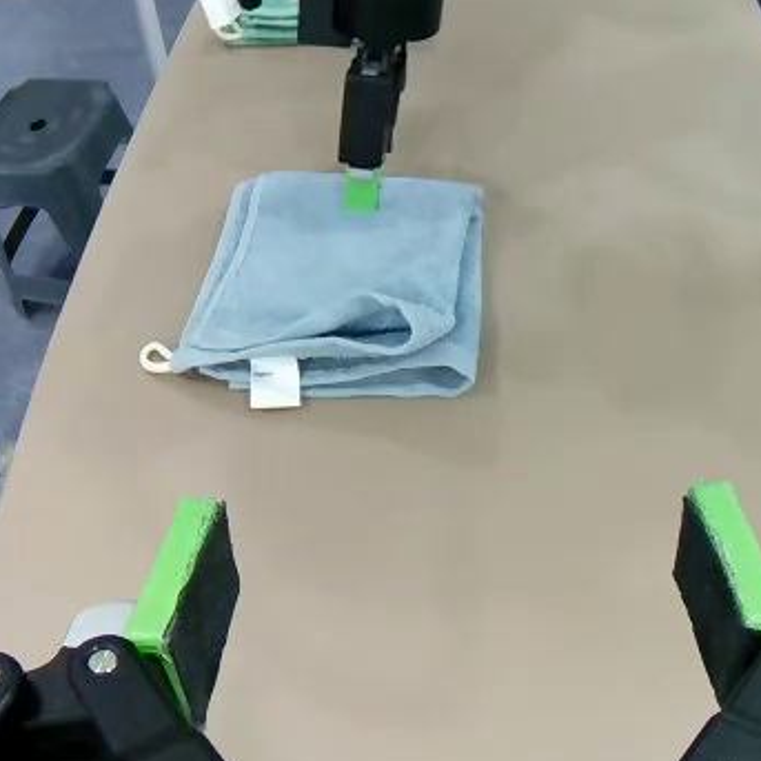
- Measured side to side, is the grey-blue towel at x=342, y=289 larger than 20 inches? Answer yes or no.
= no
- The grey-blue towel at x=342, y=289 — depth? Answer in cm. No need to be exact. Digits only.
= 55
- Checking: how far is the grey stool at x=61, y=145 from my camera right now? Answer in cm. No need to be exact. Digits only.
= 130
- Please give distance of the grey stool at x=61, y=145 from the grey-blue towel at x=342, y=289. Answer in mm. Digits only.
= 1006
